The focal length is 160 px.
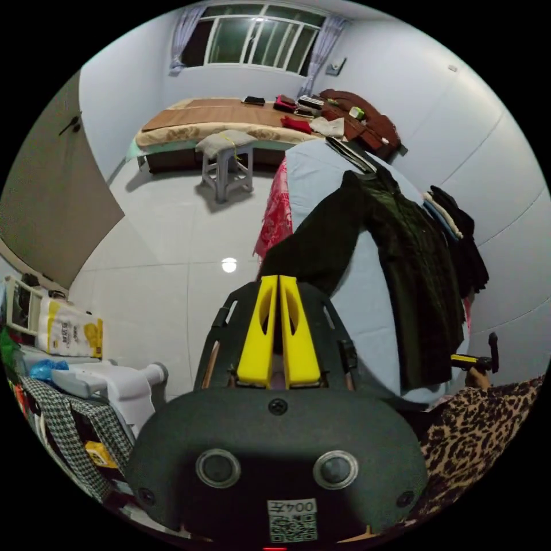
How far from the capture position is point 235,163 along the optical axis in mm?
1317

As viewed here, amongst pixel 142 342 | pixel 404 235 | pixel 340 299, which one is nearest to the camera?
pixel 340 299

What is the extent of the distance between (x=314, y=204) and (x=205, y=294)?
87.2 centimetres

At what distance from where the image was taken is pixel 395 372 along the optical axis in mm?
274

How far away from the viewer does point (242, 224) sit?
1.226 meters

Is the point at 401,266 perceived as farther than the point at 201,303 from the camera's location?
No

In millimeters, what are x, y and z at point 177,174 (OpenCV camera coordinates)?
(-1087, -1123, 1285)

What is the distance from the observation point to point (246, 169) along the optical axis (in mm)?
1296

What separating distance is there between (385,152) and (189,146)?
73.87 inches

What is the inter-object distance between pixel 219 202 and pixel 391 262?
53.55 inches

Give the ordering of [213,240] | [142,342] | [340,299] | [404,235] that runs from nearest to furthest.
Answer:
1. [340,299]
2. [404,235]
3. [142,342]
4. [213,240]

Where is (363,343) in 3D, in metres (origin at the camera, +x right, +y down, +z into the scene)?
(0.161, 0.121, 0.276)

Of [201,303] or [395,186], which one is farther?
[201,303]

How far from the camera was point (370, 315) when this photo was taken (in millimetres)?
302

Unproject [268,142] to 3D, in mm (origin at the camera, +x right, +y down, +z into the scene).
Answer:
(-104, -1292, 1191)

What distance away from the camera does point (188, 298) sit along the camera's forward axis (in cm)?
93.8

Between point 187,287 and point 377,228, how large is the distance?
106.2cm

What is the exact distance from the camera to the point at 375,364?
269mm

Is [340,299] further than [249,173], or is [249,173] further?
[249,173]

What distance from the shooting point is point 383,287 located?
1.112 feet

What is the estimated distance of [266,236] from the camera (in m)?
0.496

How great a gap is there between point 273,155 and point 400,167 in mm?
1293

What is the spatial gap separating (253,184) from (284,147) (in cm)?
49.3
